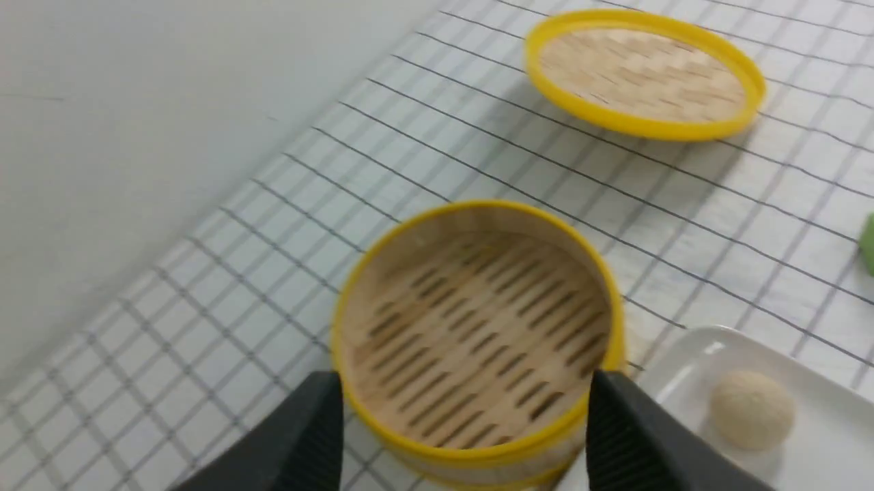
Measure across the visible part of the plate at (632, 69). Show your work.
Physical size ≈ 22.3 cm
Opposite edges: (526, 48), (761, 101)
Size in the image = sqrt((761 - 526)^2 + (101 - 48)^2) = 241 px
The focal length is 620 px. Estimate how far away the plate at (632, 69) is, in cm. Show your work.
Distance from the camera = focal length * physical size / size in the image = 620 * 22.3 / 241 = 57.4 cm
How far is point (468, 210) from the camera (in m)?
0.53
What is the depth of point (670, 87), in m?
0.61
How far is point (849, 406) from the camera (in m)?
0.41
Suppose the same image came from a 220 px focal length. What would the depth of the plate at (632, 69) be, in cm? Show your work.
Distance from the camera = focal length * physical size / size in the image = 220 * 22.3 / 241 = 20.4 cm
